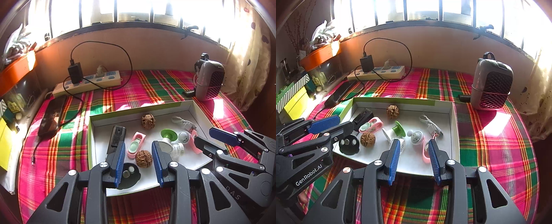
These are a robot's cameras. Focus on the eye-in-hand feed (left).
<question>Please compute the straight-line distance between the pink case at (136, 144) and the phone at (51, 117). Give it in cm. Format: JSON</question>
<answer>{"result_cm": 24.0}</answer>
<question>Please compute the straight-line distance between the white shallow box at (191, 106) and the power strip at (88, 84). Give it in cm. Format: JSON</question>
<answer>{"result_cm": 30.9}</answer>
<question>Please compute the straight-line distance between pixel (176, 157) and the black disc at (128, 175). Give it in cm. Format: JSON</question>
<answer>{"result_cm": 8.5}</answer>
